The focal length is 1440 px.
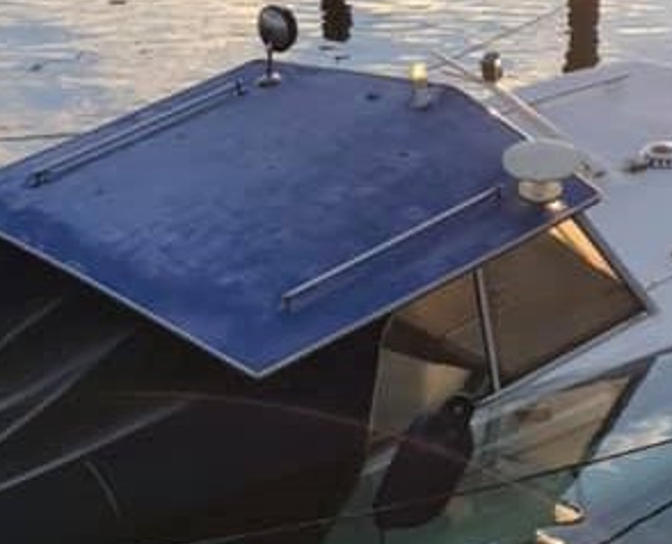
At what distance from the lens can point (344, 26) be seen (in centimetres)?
2086

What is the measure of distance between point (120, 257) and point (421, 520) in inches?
88.1

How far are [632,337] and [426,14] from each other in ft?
42.1

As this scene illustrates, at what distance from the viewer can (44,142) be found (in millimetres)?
15931

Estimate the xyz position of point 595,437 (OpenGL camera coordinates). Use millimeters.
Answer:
(1615, -1031, -8891)

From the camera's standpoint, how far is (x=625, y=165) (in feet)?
34.6

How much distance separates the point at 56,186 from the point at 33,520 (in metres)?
2.60

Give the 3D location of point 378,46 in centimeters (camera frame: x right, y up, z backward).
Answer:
(58, 306, -1980)

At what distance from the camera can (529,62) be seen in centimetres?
1911

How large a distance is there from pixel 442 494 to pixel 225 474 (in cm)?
129

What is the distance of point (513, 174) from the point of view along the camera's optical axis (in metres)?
8.27

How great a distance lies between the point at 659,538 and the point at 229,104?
13.2 feet

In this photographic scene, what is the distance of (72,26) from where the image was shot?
2065cm

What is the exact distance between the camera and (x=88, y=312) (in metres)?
8.04

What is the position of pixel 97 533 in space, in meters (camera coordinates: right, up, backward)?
(-1.20, -1.32, -7.22)

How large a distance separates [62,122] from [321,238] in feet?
29.9

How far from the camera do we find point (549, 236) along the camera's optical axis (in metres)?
8.68

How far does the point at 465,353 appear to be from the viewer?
829cm
